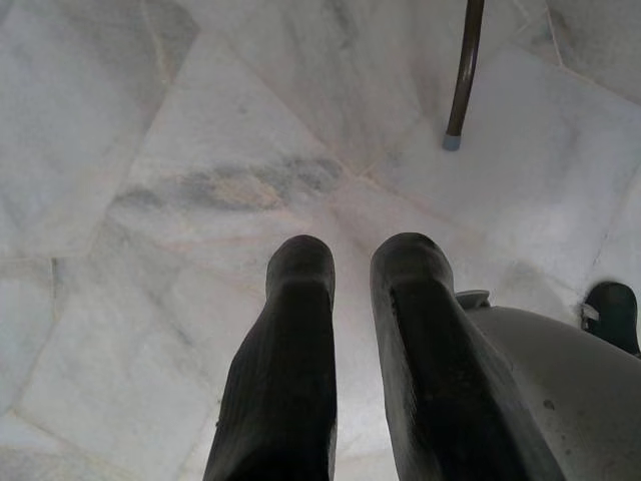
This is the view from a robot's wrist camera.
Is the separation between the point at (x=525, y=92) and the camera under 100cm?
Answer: yes
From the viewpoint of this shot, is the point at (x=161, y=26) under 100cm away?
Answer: yes
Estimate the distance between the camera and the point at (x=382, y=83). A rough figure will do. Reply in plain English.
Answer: Close to 61cm.
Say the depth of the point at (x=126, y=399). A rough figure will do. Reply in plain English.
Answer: Roughly 66cm from the viewpoint.
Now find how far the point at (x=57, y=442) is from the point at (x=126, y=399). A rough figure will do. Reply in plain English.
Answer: My estimate is 15cm.
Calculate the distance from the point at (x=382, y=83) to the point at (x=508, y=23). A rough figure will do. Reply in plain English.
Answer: ~20cm
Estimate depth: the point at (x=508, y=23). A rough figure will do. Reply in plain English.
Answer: Close to 59cm.
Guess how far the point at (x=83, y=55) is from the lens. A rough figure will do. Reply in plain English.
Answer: Somewhere near 66cm.
